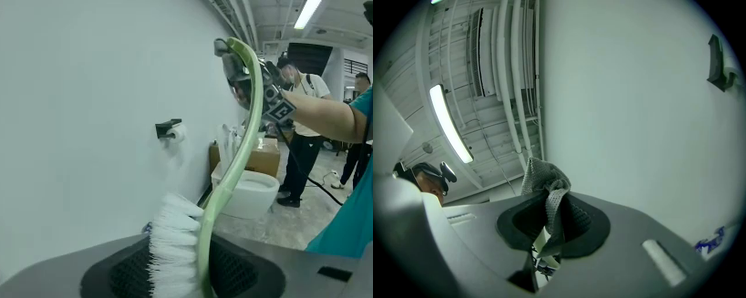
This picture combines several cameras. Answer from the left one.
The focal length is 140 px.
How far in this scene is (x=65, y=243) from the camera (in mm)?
374

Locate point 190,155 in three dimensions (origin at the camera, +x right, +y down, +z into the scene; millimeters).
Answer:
(43, 59, 1304)

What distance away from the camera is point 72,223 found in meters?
0.42

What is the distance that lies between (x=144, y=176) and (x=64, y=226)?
49.4 cm

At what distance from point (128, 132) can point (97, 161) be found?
214 mm

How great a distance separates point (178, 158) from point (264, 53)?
4939mm

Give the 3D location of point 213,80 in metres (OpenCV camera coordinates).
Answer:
(0.343, -0.862, 1.667)

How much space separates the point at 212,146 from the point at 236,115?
173.3 cm

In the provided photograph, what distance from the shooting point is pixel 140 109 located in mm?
740

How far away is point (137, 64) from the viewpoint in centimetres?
68.2

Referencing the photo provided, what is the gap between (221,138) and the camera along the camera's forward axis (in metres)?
1.27

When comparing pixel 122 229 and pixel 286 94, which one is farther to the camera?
pixel 122 229

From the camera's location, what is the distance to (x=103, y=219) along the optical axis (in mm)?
552

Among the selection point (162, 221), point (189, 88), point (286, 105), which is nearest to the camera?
point (162, 221)

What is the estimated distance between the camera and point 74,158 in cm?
44.8

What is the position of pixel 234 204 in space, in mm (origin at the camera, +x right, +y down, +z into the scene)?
(522, 584, 1359)

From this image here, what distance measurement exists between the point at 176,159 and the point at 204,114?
679mm

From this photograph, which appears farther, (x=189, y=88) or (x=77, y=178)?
(x=189, y=88)

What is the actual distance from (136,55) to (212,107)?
1164 millimetres

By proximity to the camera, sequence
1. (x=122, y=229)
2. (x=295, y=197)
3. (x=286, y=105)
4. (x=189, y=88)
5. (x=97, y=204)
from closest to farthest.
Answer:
(x=286, y=105), (x=97, y=204), (x=122, y=229), (x=189, y=88), (x=295, y=197)

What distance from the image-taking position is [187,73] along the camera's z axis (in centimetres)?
112.9

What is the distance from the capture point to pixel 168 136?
2.840 feet

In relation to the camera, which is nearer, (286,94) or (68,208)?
(286,94)
